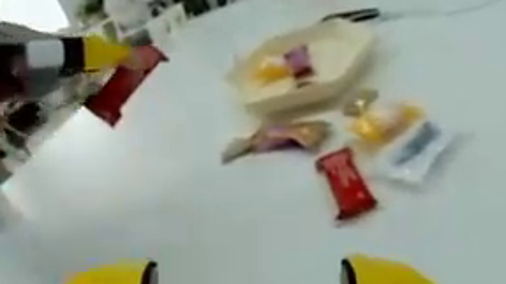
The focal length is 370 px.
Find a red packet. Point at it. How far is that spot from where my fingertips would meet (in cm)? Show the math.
Where the fingertips would meet: at (281, 240), depth ≈ 12.8 cm
Red packet: at (108, 101), depth ≈ 31.7 cm
Forward = object depth - fingertip depth = 31.7 - 12.8 = 18.9 cm
Right of the fingertips ≈ -13.8 cm
Down from the fingertips ≈ -4.4 cm
Straight-line distance = sqrt(forward^2 + right^2 + down^2) = sqrt(18.9^2 + (-13.8)^2 + (-4.4)^2) = 23.8 cm
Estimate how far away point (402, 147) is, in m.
0.290
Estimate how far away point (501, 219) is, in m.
0.195
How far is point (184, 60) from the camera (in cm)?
85.8
